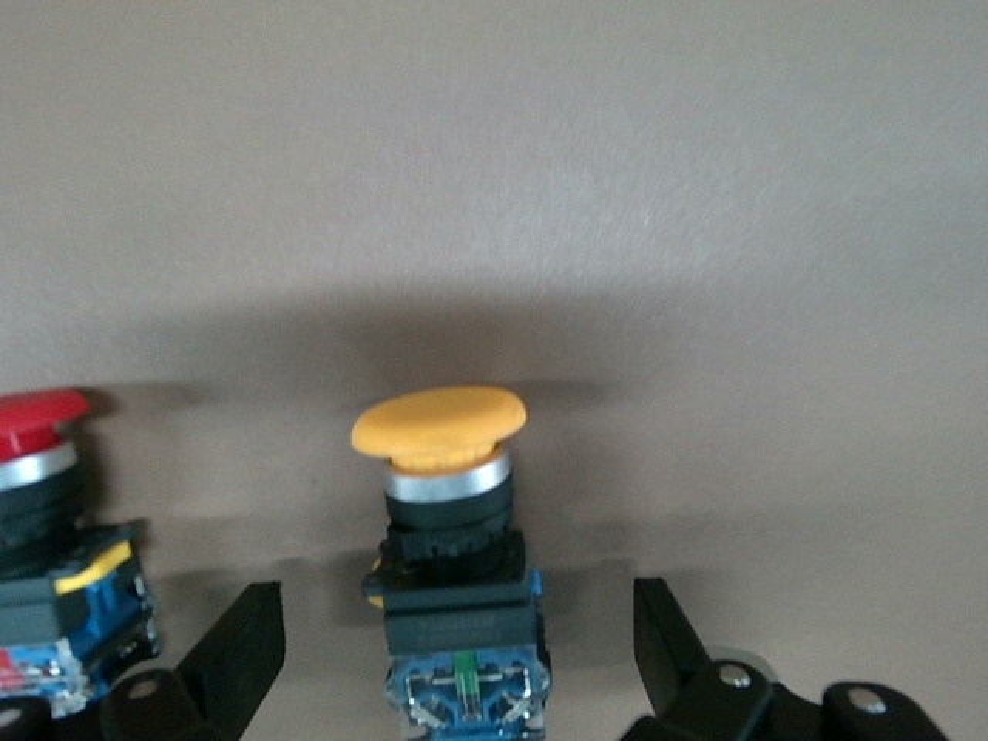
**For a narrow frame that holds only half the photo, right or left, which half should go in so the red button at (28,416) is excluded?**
right

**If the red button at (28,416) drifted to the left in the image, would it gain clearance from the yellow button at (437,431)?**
yes

